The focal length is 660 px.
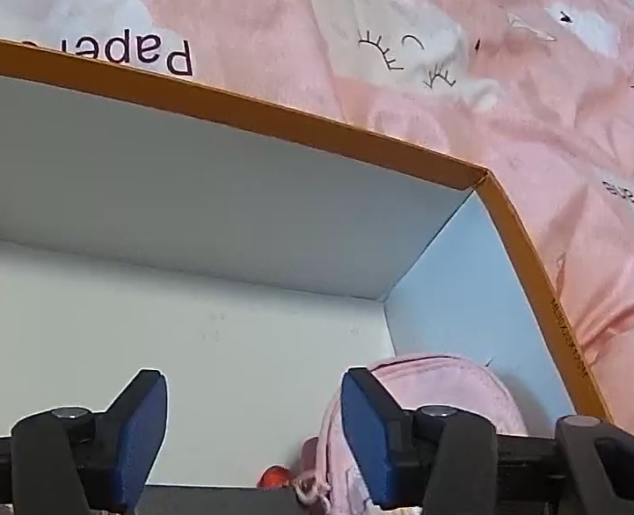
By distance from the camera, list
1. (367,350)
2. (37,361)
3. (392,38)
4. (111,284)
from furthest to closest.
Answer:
(392,38)
(367,350)
(111,284)
(37,361)

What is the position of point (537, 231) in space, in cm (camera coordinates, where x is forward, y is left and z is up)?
(41.1, -14.4, 1.6)

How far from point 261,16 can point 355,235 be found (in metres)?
0.165

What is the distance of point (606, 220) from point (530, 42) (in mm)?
411

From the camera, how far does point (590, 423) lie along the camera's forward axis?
0.317ft

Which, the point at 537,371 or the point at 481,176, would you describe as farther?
the point at 481,176

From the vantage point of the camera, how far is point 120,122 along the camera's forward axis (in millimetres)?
265

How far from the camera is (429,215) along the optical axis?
35.4 centimetres

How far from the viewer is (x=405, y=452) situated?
0.341ft

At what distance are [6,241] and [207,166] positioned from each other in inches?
4.32

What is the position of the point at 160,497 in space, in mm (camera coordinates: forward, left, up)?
(225, 56, -89)

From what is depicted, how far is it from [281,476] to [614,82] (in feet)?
2.598

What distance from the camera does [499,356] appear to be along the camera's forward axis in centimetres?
31.1

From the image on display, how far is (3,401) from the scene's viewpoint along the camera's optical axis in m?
0.253

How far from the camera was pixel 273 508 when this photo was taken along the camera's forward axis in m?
0.244

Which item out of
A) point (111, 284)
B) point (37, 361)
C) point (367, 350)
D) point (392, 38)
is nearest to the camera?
point (37, 361)

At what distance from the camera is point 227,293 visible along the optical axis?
352mm

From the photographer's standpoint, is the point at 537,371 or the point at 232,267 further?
the point at 232,267

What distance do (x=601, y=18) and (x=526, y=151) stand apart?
2.321 ft

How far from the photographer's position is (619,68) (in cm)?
92.1

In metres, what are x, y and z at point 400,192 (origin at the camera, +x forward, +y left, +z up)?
(0.334, -0.043, 0.033)

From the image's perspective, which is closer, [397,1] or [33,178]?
[33,178]
